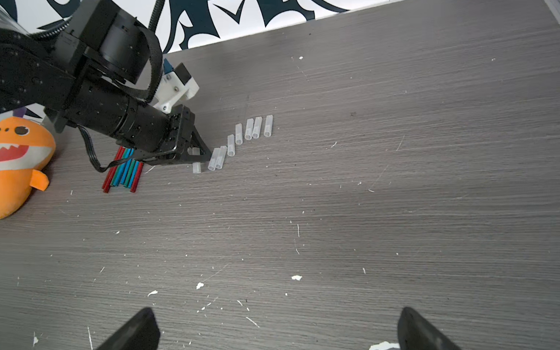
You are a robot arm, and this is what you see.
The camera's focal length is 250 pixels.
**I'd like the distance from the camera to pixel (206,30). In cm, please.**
62.2

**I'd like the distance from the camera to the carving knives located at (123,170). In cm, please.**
47.1

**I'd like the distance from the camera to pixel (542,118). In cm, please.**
30.8

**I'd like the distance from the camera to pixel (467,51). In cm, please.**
38.4

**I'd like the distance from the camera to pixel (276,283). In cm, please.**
30.8

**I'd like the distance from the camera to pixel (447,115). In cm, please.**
34.5

